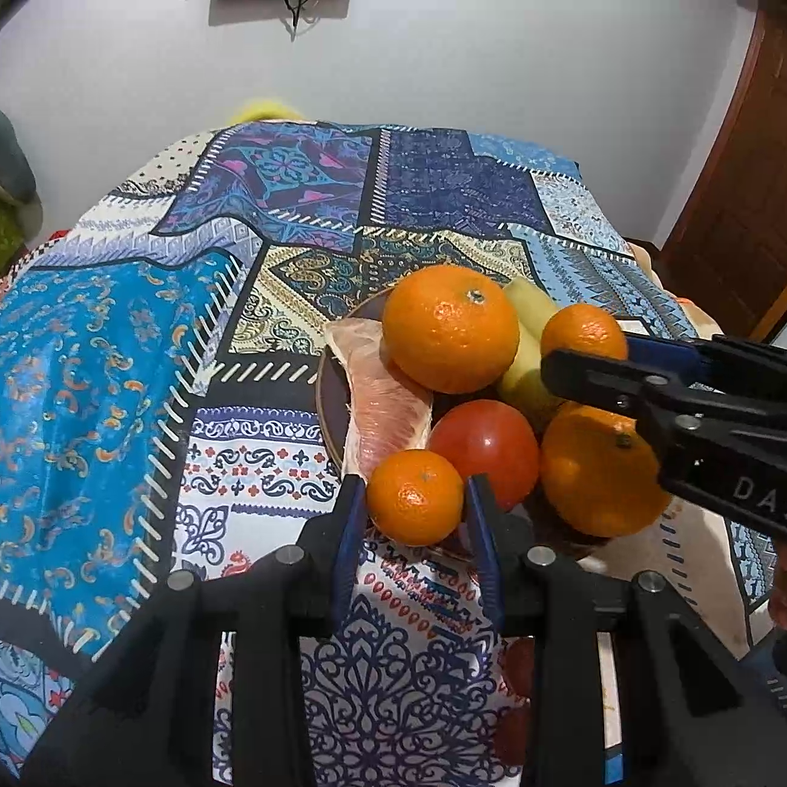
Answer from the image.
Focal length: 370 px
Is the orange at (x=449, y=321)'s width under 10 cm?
yes
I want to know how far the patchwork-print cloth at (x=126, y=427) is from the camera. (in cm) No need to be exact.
approximately 15 cm
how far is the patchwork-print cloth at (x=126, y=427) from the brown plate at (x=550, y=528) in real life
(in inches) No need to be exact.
approximately 9 in
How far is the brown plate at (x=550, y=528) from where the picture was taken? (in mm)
approximately 157 mm
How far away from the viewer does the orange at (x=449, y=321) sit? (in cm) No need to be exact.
approximately 15 cm
